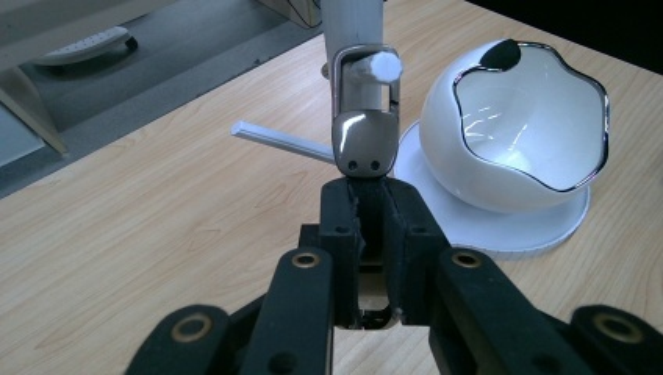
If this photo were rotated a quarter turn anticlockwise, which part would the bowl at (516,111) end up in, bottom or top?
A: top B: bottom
A
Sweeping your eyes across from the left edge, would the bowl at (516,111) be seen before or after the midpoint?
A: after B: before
A
